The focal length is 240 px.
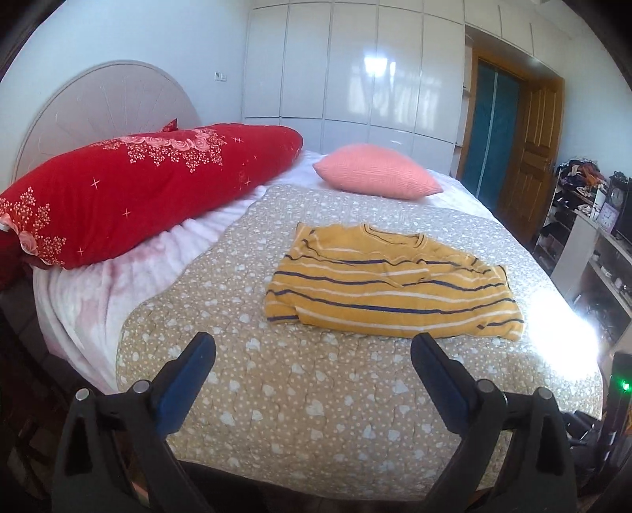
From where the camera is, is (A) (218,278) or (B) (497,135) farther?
(B) (497,135)

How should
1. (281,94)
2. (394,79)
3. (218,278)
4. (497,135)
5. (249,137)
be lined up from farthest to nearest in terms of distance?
(497,135), (281,94), (394,79), (249,137), (218,278)

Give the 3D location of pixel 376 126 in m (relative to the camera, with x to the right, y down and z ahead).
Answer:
(0.578, -1.261, 1.918)

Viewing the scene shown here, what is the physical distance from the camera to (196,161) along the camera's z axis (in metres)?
0.471

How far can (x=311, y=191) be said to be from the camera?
706mm

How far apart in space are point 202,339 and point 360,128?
2315mm

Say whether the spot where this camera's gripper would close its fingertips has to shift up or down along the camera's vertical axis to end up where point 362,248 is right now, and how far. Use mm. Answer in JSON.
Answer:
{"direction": "up", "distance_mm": 64}

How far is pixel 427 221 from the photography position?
618mm

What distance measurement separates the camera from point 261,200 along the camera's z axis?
2.126ft

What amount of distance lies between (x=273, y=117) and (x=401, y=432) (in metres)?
2.523

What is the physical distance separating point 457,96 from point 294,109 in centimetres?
157.5

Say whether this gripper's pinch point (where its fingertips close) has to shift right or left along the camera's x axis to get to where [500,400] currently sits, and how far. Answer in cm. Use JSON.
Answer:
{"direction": "right", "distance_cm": 6.0}

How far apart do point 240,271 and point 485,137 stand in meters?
3.490

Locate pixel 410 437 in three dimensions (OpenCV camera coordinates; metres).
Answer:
(0.099, 0.177, 0.187)

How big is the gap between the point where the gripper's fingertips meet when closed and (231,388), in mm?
156

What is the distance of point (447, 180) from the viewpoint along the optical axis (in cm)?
115.3

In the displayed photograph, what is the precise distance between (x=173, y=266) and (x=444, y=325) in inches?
17.57

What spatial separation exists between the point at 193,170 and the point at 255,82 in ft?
7.032

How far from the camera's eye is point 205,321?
284 mm

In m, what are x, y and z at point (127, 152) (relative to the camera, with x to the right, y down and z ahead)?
(-0.366, -0.221, 0.335)

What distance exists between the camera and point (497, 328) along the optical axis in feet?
0.892

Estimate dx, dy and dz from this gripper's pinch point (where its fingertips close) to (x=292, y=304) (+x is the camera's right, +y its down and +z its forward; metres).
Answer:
(-0.025, 0.015, 0.162)

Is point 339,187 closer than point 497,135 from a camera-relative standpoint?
Yes

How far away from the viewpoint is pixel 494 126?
2.154 m

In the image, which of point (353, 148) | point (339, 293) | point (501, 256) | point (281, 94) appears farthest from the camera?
point (281, 94)

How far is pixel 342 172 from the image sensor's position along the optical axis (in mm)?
711
